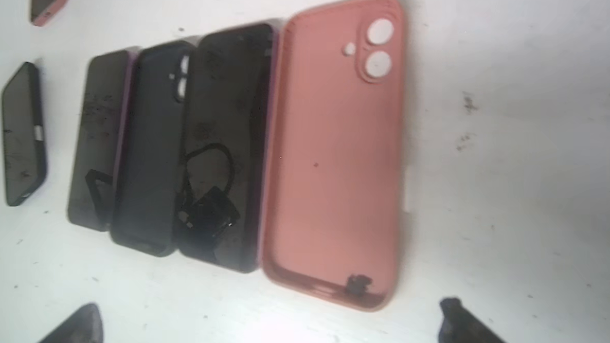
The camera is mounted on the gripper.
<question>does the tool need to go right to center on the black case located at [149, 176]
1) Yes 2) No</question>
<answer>2)</answer>
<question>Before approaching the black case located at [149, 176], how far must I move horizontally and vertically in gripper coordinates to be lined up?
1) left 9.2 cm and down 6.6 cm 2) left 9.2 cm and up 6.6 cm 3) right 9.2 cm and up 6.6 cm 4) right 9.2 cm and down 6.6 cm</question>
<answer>1)</answer>
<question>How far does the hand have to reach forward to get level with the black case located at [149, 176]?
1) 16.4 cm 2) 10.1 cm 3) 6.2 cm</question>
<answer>1)</answer>
